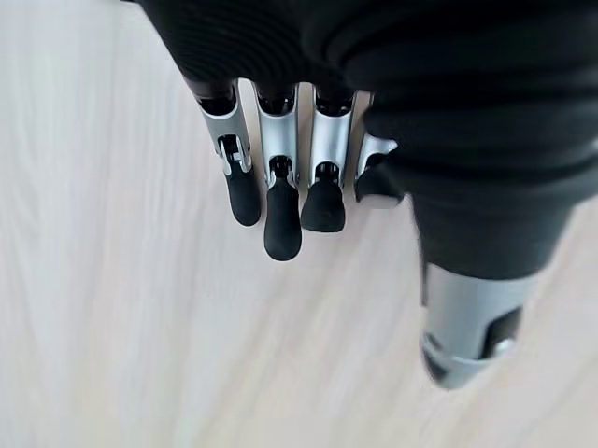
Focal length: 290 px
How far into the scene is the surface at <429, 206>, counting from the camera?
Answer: Close to 2.5 inches.
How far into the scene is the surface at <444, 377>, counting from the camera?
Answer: Close to 3.5 inches.
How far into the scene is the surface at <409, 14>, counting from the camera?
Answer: Close to 1.8 inches.
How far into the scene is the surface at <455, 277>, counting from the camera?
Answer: Close to 2.8 inches.
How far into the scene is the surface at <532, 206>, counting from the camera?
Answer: Close to 2.1 inches.
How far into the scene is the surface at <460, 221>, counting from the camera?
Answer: Close to 2.4 inches.
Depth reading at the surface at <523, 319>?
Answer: 7.4 inches, roughly.
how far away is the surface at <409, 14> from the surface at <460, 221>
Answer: I get 1.5 inches.
